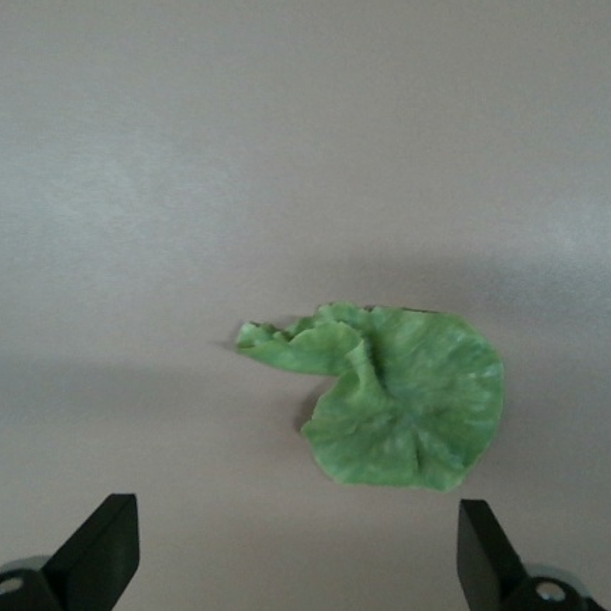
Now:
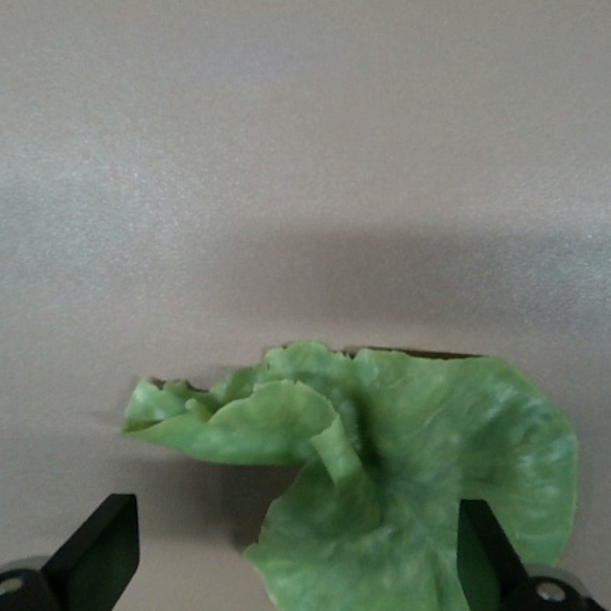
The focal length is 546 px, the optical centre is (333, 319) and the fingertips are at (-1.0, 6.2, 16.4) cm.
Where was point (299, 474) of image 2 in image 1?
[337, 380]
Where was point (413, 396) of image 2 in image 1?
[404, 332]
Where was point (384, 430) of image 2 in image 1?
[387, 354]
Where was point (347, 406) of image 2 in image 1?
[366, 341]
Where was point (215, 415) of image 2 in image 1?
[291, 340]
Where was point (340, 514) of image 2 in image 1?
[360, 405]
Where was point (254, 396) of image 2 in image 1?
[316, 328]
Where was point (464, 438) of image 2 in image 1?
[435, 363]
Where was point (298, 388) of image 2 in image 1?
[340, 325]
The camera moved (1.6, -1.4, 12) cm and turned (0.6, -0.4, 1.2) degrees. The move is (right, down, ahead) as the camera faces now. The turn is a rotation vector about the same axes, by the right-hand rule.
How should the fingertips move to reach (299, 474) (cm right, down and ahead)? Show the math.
In image 1: (337, 380)
Lens distortion: small
With the camera's turn undone = (337, 380) rotated by (-0.6, 0.4, -1.2) degrees = (342, 386)
Disparity in y = 386 - 474 = -88 px
Pixels from centre = 386 - 319 = 67 px
Depth = (focal length × move down - pixels from centre × move ahead) / disparity = (546 × (-1.4) - 67 × 12) / (-88) = (-764.4 - 804) / (-88) = -1568.4 / (-88) = 17.8 cm
Right of the camera = (x - centre x) × depth / focal length = (299 - 333) × 17.8 / 546 = -1.1 cm
Down from the camera = (y - centre y) × depth / focal length = (474 - 319) × 17.8 / 546 = 5.1 cm
From the fingertips = (right, down, depth) - fingertips = (-1.1, 5.1, 17.8) - (-1.0, 6.2, 16.4) = (-0.1, -1.1, 1.4) cm
Between the fingers? maybe
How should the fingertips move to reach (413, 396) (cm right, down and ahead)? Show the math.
In image 1: (404, 332)
Lens distortion: small
With the camera's turn undone = (404, 332) rotated by (-0.6, 0.4, -1.2) degrees = (408, 336)
Disparity in y = 336 - 396 = -60 px
Pixels from centre = 336 - 319 = 17 px
Depth = (focal length × move down - pixels from centre × move ahead) / disparity = (546 × (-1.4) - 17 × 12) / (-60) = (-764.4 - 204) / (-60) = -968.4 / (-60) = 16.1 cm
Right of the camera = (x - centre x) × depth / focal length = (413 - 333) × 16.1 / 546 = 2.4 cm
Down from the camera = (y - centre y) × depth / focal length = (396 - 319) × 16.1 / 546 = 2.3 cm
From the fingertips = (right, down, depth) - fingertips = (2.4, 2.3, 16.1) - (-1.0, 6.2, 16.4) = (3.4, -3.9, -0.3) cm
Between the fingers? no
